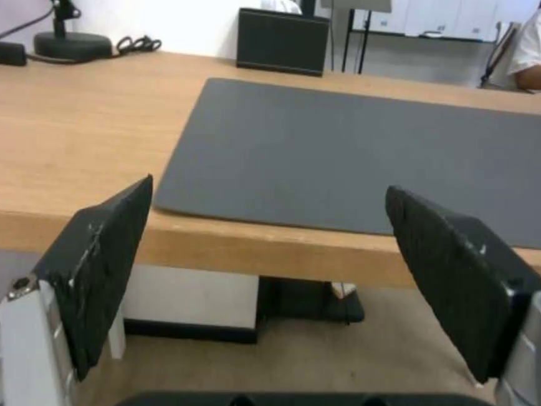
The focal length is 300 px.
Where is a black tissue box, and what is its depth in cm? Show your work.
Location: (279, 42)
Edge pixels: (238, 37), (326, 47)
Size in the image = sqrt((326 - 238)^2 + (47 - 37)^2) = 89 px
Real size: about 19.9 cm
Distance from the camera = focal length * real size / size in the image = 300 * 19.9 / 89 = 67.1 cm
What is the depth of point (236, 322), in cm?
110.7
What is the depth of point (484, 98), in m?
0.708
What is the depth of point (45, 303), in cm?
7.1
